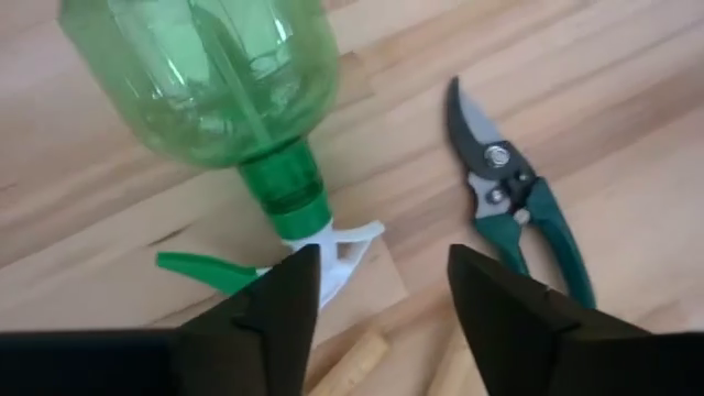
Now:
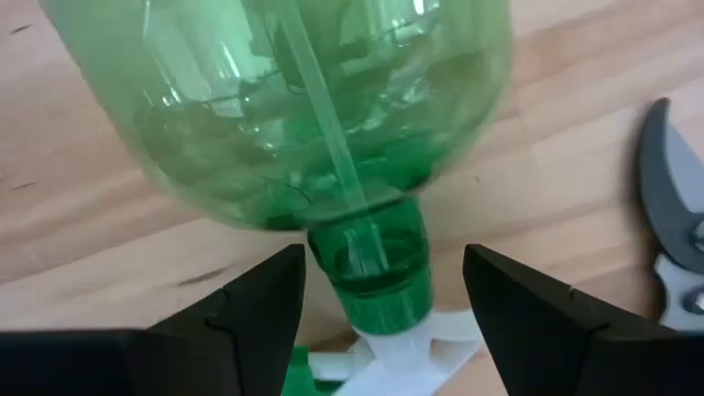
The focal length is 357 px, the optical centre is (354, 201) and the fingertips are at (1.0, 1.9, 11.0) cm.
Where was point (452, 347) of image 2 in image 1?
[351, 247]
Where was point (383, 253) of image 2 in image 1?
[289, 178]
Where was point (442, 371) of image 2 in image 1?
[348, 266]
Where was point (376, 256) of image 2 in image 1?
[285, 181]
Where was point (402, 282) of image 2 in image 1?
[306, 199]
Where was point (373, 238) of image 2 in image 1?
[281, 168]
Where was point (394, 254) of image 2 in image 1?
[296, 178]
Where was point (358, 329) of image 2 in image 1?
[283, 239]
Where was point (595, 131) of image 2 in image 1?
[422, 100]
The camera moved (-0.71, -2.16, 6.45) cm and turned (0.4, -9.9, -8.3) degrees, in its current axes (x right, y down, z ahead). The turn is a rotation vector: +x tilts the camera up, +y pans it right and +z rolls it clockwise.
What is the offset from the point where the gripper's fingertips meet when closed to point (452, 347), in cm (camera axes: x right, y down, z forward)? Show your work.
Match in image 1: (351, 247)
Lens distortion: small
Without the rotation = (351, 247) rotated by (-0.4, 9.9, 8.3) degrees = (406, 254)
Shift in y = 254 − 347 = -93 px
Pixels from centre = 254 − 201 = 53 px
Depth = (focal length × move down − pixels from centre × move ahead) ÷ shift = (357 × (-2.16) − 53 × 6.45) ÷ (-93) = (-771.12 − 341.85) ÷ (-93) = -1112.97 ÷ (-93) = 12.0 cm
Right of the camera = (x − centre x) × depth ÷ focal length = (452 − 354) × 12.0 ÷ 357 = 3.3 cm
Down from the camera = (y − centre y) × depth ÷ focal length = (347 − 201) × 12.0 ÷ 357 = 4.9 cm
Offset = (right, down, depth) − fingertips = (3.3, 4.9, 12.0) − (1.0, 1.9, 11.0) = (2.3, 3.0, 1.0) cm
Between the fingers? no
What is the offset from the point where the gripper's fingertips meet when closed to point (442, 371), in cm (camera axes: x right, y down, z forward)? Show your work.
Match in image 1: (348, 266)
Lens distortion: small
Without the rotation = (348, 266) rotated by (-0.4, 9.9, 8.3) degrees = (400, 272)
Shift in y = 272 − 371 = -99 px
Pixels from centre = 272 − 201 = 71 px
Depth = (focal length × move down − pixels from centre × move ahead) ÷ shift = (357 × (-2.16) − 71 × 6.45) ÷ (-99) = (-771.12 − 457.95) ÷ (-99) = -1229.07 ÷ (-99) = 12.4 cm
Right of the camera = (x − centre x) × depth ÷ focal length = (442 − 354) × 12.4 ÷ 357 = 3.1 cm
Down from the camera = (y − centre y) × depth ÷ focal length = (371 − 201) × 12.4 ÷ 357 = 5.9 cm
Offset = (right, down, depth) − fingertips = (3.1, 5.9, 12.4) − (1.0, 1.9, 11.0) = (2.1, 4.0, 1.4) cm
Between the fingers? no
